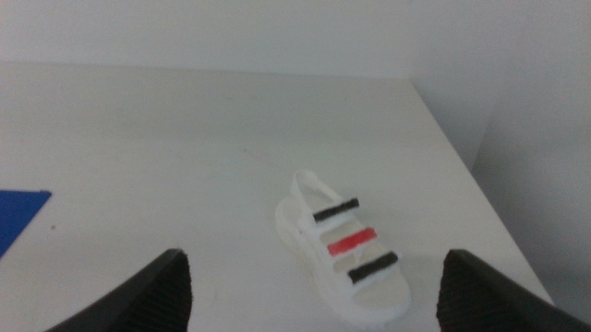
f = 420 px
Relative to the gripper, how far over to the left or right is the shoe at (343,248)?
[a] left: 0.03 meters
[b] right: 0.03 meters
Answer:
[b] right: 0.03 meters
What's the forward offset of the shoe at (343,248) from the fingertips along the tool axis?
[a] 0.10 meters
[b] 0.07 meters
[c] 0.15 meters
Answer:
[c] 0.15 meters
